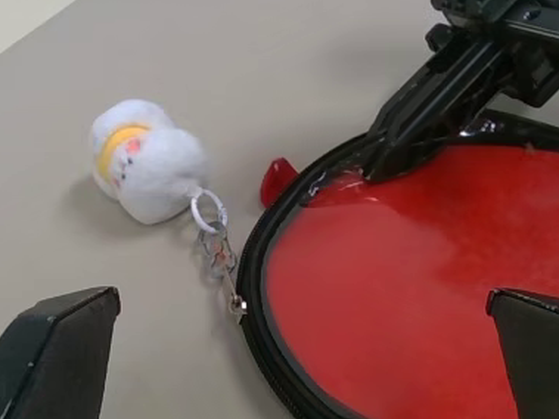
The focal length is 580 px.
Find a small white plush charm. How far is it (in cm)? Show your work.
Pixel: (151, 165)
Endpoints: (112, 197), (174, 126)
Span in the image = sqrt((174 - 112)^2 + (197 - 126)^2) = 94 px
Actual span: about 4.4 cm
Distance = focal length * actual span / span in the image = 580 * 4.4 / 94 = 27.1 cm
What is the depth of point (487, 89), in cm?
23.8
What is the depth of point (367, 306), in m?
0.219
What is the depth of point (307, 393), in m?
0.196
